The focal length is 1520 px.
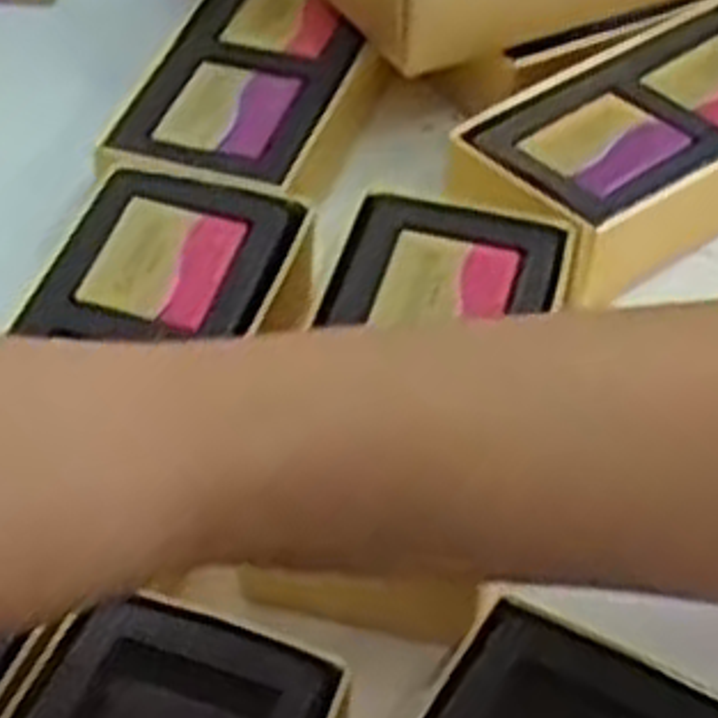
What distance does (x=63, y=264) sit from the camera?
0.37 m

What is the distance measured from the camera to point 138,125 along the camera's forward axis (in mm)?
416

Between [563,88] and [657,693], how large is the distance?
0.644 feet

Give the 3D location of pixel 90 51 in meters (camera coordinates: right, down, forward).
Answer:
(-0.087, -0.099, 0.494)

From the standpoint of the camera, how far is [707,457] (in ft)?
0.82

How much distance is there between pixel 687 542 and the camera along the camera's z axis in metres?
0.26

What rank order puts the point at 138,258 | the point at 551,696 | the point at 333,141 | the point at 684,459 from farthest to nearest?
the point at 333,141 → the point at 138,258 → the point at 551,696 → the point at 684,459

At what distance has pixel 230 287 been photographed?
37.4 cm

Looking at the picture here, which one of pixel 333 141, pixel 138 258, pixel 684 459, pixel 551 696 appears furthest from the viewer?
pixel 333 141

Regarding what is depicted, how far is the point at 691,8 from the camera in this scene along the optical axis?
45.9 centimetres

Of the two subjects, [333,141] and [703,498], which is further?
[333,141]

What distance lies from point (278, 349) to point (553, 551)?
59 mm

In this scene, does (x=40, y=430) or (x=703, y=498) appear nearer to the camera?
(x=40, y=430)

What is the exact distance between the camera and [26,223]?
42.9 cm

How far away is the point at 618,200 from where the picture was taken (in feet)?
1.31

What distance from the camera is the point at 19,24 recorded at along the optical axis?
0.50 m

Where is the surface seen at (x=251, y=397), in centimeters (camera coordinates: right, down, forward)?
(-1.7, 0.6, 23.4)

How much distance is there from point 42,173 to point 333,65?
0.09m

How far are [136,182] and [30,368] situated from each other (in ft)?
0.58

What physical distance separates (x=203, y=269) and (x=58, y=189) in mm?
86

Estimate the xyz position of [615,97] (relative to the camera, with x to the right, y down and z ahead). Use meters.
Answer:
(0.073, -0.074, 0.427)

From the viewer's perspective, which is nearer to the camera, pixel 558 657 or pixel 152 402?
pixel 152 402

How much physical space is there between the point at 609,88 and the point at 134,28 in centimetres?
16.6
